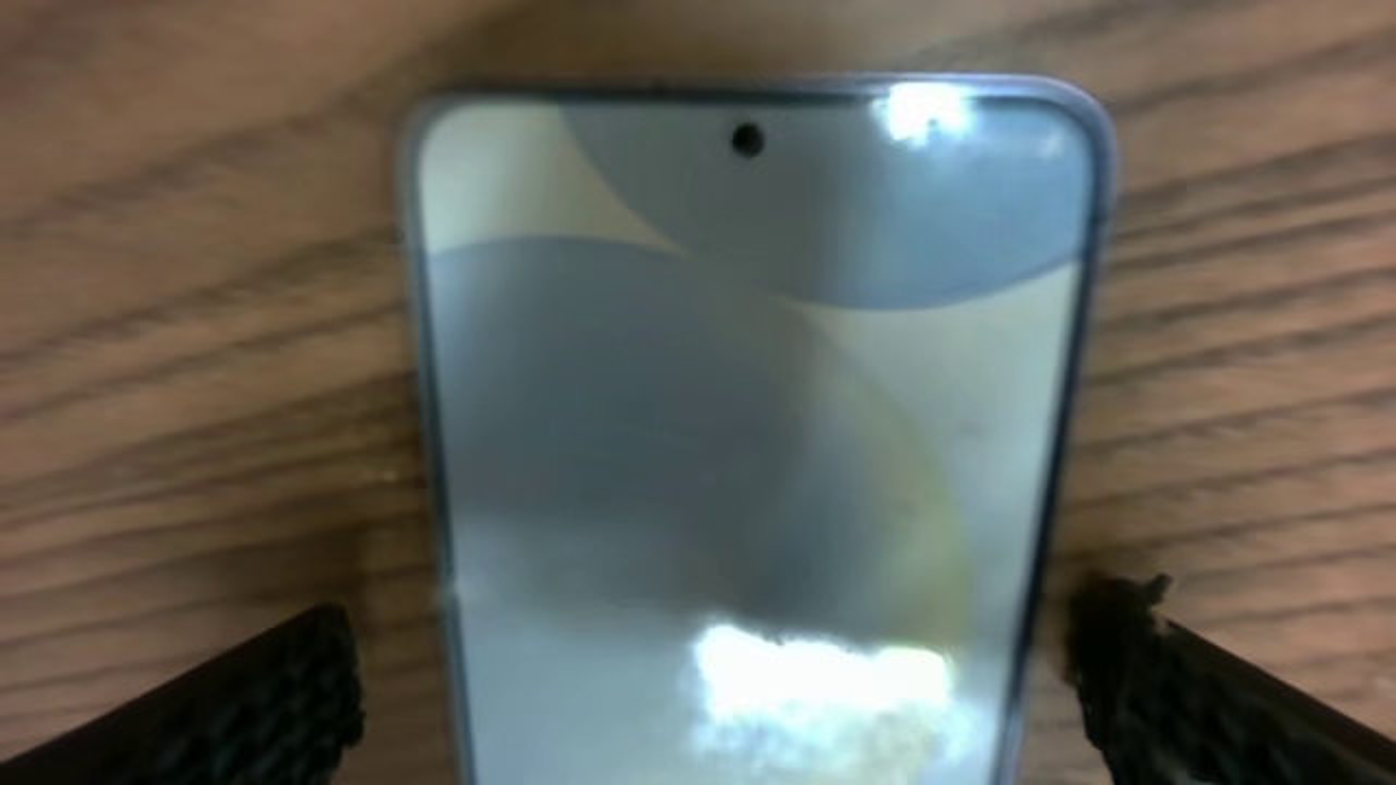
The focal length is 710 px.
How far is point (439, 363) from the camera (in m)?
0.08
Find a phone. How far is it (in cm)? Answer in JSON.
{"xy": [753, 275], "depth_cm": 7.7}
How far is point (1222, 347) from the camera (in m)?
0.09
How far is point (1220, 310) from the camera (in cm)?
8.5
